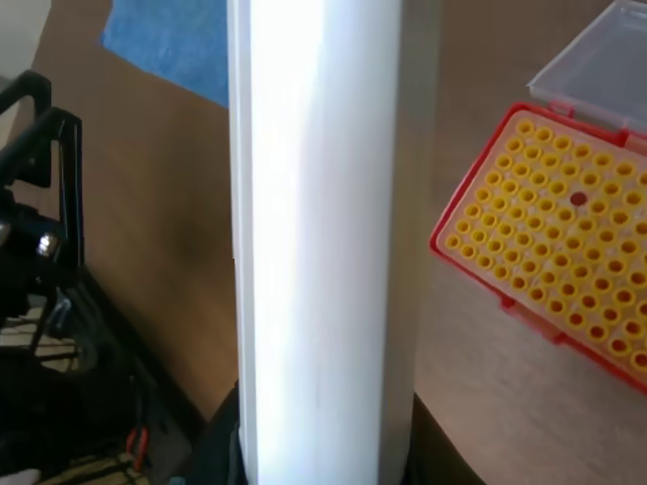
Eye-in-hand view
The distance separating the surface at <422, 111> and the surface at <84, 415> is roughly 15.6 in.
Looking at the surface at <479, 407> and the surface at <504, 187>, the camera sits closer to the surface at <504, 187>.
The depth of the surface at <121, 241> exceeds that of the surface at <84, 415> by 5.7 in.
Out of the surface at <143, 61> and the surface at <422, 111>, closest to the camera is the surface at <422, 111>.
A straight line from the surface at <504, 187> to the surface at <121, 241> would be 16.9 in long.
